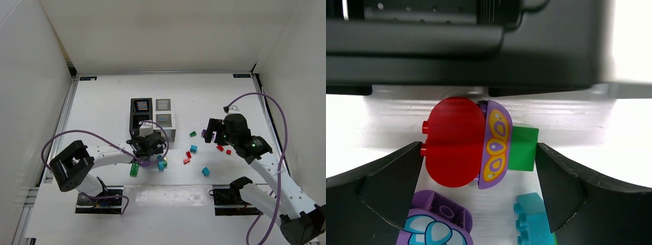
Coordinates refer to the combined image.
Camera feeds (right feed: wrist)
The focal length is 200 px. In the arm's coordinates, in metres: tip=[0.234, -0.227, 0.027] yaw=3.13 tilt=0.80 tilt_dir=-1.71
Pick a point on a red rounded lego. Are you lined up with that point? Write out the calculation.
Red rounded lego: at (455, 143)
Where the gripper would land if it went straight down: (478, 146)
Offset right in the picture ≈ -0.016 m
Offset up in the picture ≈ 0.005 m
Picture right, in the arm's axes = (cos(yaw), sin(yaw)) = (cos(3.13), sin(3.13)) = (-1.000, 0.012)
Picture up, in the arm's axes = (-sin(yaw), cos(yaw)) = (-0.012, -1.000)
Move = offset right × picture right + offset up × picture up = -0.016 × (-1.000, 0.012) + 0.005 × (-0.012, -1.000) = (0.016, -0.005) m
Goal = tip + move = (0.234, -0.227) + (0.016, -0.005) = (0.250, -0.232) m
Length of the move = √(0.016² + (-0.005)²) = 0.017 m
Lined up (within 0.02 m)? 0.017 < 0.02, so yes
